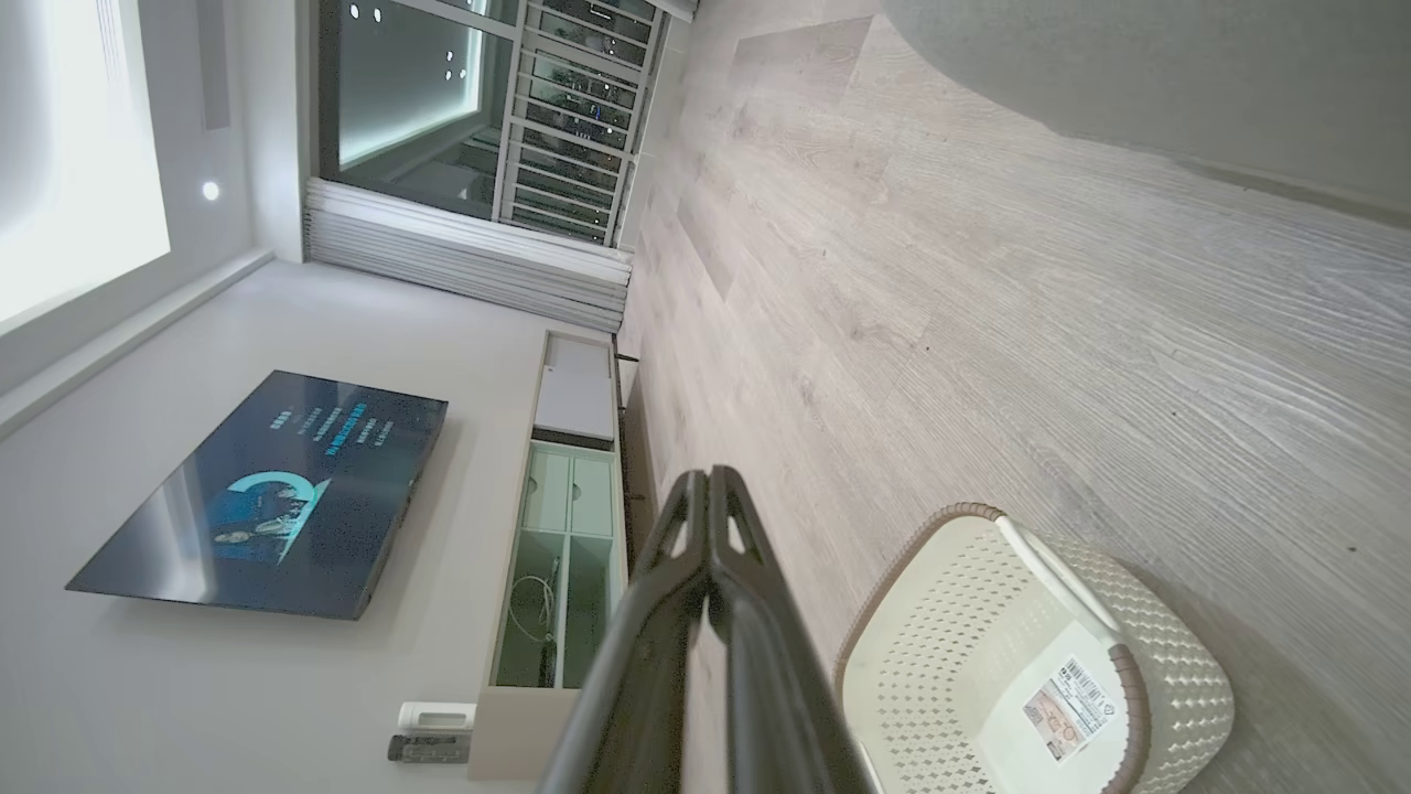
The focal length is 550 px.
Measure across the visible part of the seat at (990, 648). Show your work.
True span ≈ 29.7 cm
Edges: (842, 648), (1205, 648)
Span in pixels = 1205 - 842 = 363 px
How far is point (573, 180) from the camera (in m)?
4.08
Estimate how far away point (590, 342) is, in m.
2.90
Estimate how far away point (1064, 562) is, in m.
0.40
